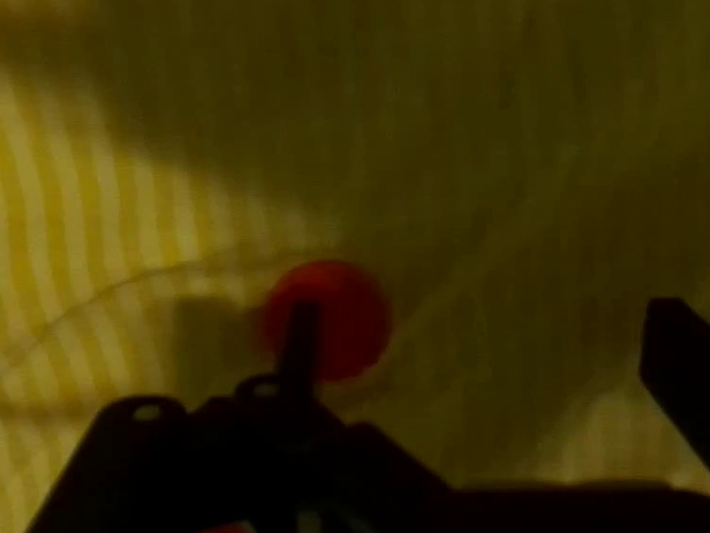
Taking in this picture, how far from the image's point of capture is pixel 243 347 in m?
0.172

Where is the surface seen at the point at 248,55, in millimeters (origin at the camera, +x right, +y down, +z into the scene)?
(-23, -45, 147)

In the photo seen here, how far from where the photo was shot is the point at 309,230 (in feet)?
0.532

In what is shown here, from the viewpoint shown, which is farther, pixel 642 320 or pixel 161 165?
pixel 642 320

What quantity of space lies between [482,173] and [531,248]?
0.024m

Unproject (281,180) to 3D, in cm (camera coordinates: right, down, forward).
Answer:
(-1.7, -1.9, 15.7)

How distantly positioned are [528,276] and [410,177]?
41 mm

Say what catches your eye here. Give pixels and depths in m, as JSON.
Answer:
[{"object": "orange chip", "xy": [356, 327], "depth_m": 0.168}]

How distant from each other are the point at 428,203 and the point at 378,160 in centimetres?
1.6

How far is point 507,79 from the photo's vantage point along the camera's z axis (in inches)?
6.13

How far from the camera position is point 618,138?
16.2 centimetres

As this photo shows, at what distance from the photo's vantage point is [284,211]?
6.28 inches

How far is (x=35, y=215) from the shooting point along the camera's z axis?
152 millimetres

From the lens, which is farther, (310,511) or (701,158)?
(701,158)

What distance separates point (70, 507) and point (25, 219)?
0.267 feet

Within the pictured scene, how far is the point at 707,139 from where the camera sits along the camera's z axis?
0.164 m

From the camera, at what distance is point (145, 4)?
0.464 feet

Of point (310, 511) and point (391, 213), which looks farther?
point (391, 213)
